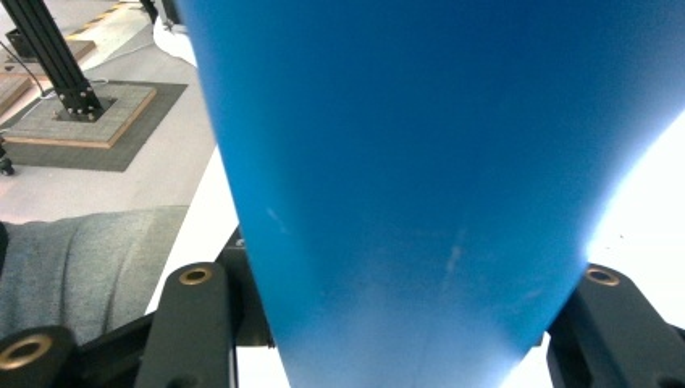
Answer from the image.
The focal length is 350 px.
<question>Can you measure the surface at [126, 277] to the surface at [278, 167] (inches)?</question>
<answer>roughly 13.8 inches</answer>
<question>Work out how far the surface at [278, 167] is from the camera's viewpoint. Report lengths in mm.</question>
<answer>roughly 43 millimetres</answer>
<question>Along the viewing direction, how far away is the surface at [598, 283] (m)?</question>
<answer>roughly 0.071 metres</answer>
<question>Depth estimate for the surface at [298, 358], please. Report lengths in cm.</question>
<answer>roughly 7.7 centimetres</answer>
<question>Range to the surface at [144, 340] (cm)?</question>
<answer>roughly 7.1 centimetres</answer>
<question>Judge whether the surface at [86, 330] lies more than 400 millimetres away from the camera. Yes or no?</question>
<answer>no</answer>
